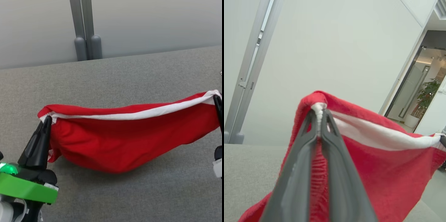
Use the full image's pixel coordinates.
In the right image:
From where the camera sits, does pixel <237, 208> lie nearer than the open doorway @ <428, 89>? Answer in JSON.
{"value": true}

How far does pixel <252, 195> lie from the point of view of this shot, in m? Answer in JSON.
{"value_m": 0.288}

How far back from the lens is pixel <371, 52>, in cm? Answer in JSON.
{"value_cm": 92.9}

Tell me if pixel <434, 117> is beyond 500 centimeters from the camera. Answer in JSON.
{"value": false}

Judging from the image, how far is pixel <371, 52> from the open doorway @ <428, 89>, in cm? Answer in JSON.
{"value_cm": 349.1}

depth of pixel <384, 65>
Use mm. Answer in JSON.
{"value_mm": 1037}

